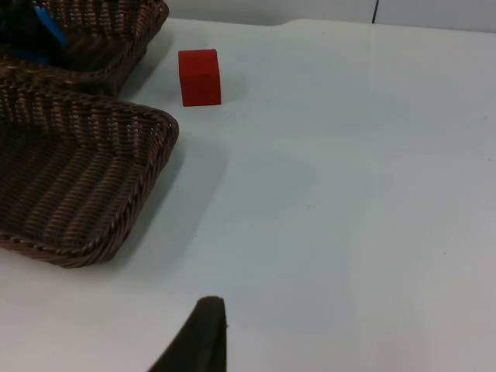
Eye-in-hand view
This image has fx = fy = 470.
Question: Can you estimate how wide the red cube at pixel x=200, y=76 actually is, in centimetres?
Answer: Looks like 4.7cm.

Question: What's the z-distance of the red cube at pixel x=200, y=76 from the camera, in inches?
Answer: 22.1in or so.

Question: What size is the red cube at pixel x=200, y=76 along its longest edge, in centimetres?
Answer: Somewhere around 6.7cm.

